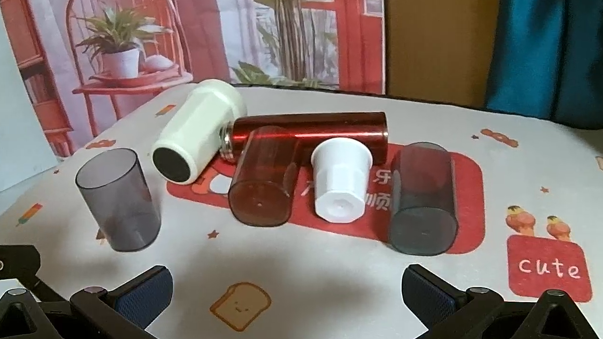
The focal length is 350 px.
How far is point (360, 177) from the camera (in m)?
0.335
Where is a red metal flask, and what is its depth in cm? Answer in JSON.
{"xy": [308, 132], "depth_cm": 39.8}
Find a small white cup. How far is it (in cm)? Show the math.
Location: (340, 179)
Edge pixels: (341, 137), (341, 223)
Size in the image = 223 − 137 = 86 px
Physical size ≈ 8.6 cm
Distance = focal length × physical size ÷ size in the image = 350 × 8.6 ÷ 86 = 35.0 cm
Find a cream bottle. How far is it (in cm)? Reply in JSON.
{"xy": [197, 135], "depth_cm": 40.5}
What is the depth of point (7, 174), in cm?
139.3
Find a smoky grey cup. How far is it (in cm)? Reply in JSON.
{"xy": [119, 199], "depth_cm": 30.3}
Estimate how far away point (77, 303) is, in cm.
7.5
